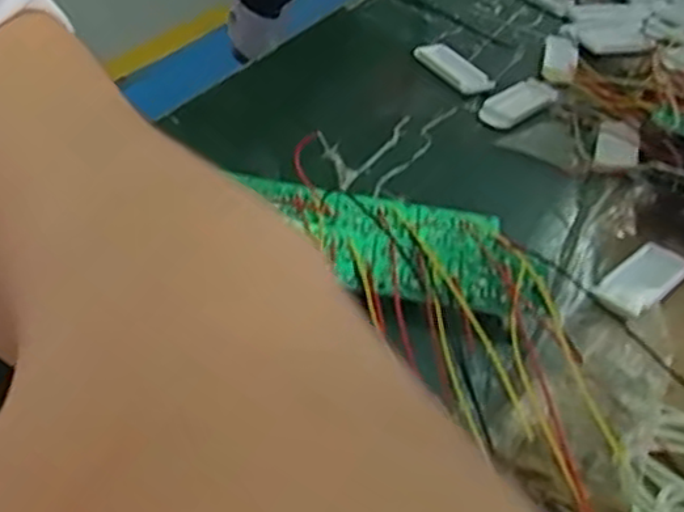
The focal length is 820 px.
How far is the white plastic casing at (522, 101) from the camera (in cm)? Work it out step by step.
Endpoints: (482, 123), (549, 84)
Physical size ≈ 4.5 cm
Size in pixels = √((549 - 482)² + (123 - 84)²) = 78 px
Depth = focal length × physical size / size in pixels = 820 × 4.5 / 78 = 47.3 cm
